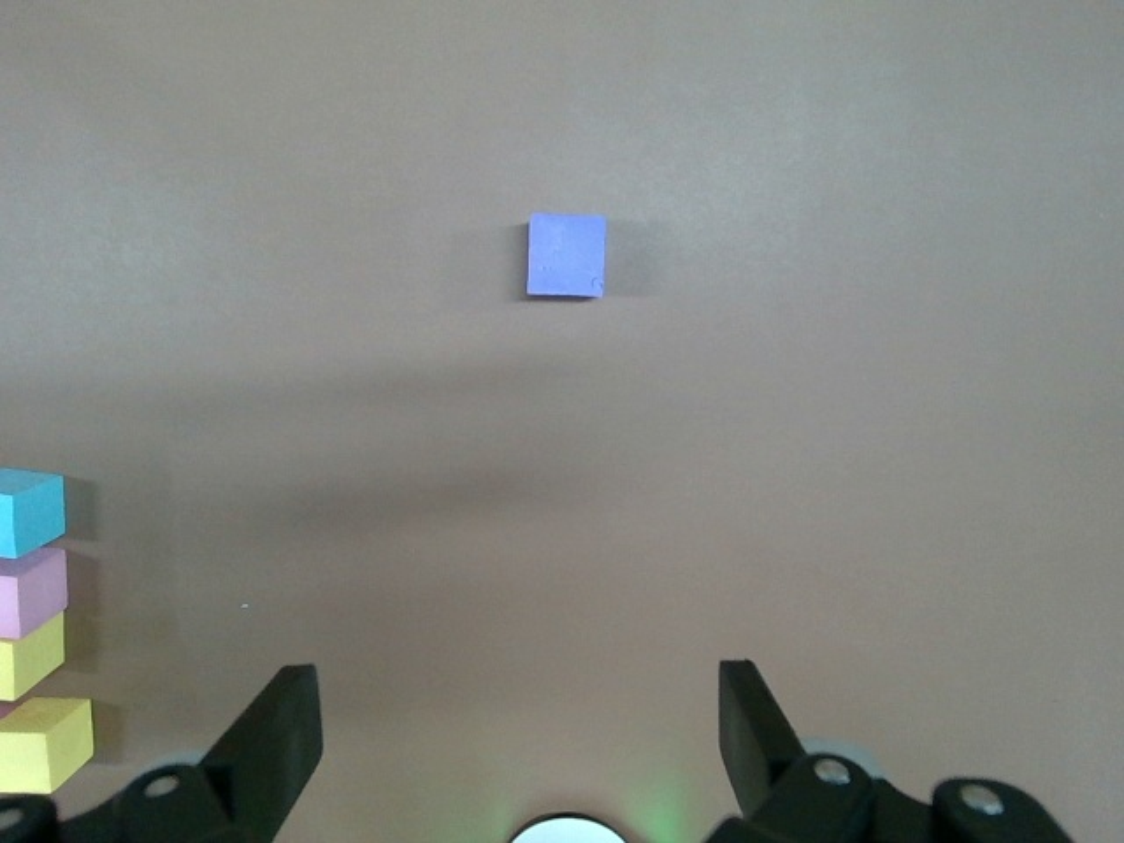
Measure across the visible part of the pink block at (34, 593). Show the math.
Physical size ≈ 7.2 cm
Edges: (34, 552), (34, 629)
Apparent size = 629 − 552 = 77 px
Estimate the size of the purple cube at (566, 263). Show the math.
Physical size ≈ 6.2 cm
Edges: (565, 295), (568, 214)
Apparent size = √((568 − 565)² + (295 − 214)²) = 81 px
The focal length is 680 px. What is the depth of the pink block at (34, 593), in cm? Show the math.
Depth = focal length × physical size ÷ apparent size = 680 × 7.2 ÷ 77 = 63.6 cm
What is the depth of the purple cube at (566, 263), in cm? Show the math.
Depth = focal length × physical size ÷ apparent size = 680 × 6.2 ÷ 81 = 52.0 cm
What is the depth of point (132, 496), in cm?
64.4
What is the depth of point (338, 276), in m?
0.594
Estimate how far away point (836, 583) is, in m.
0.649
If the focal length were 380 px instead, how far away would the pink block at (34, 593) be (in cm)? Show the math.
Depth = focal length × physical size ÷ apparent size = 380 × 7.2 ÷ 77 = 35.5 cm
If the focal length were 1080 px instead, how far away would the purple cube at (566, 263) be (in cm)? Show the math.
Depth = focal length × physical size ÷ apparent size = 1080 × 6.2 ÷ 81 = 82.7 cm
